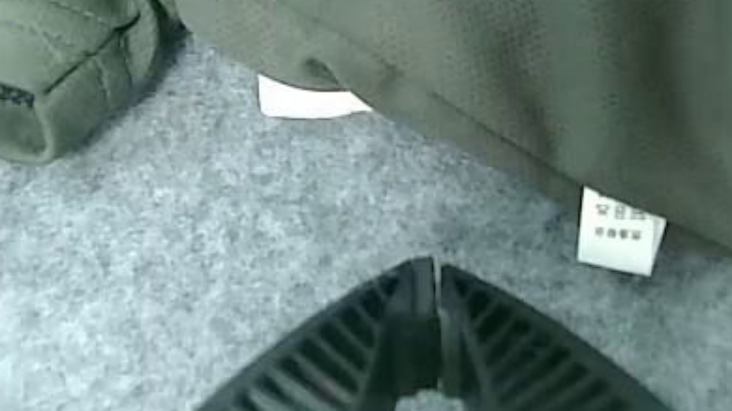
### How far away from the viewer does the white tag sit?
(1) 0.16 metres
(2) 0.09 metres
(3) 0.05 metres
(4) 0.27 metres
1

